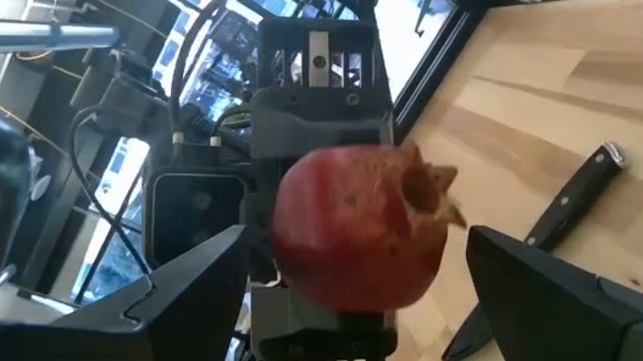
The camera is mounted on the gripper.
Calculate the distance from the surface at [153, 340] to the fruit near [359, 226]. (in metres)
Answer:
Taking depth into account, the surface at [153, 340] and the fruit near [359, 226] are 0.05 meters apart.
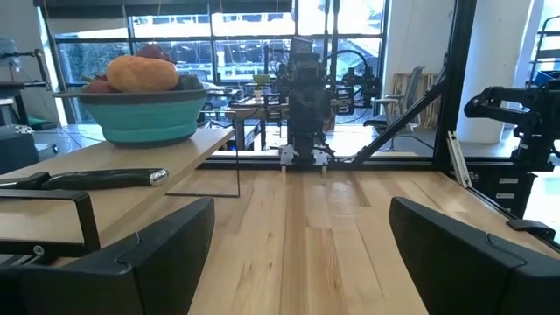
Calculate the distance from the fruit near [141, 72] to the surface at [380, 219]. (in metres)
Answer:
Taking depth into account, the fruit near [141, 72] and the surface at [380, 219] are 0.44 meters apart.
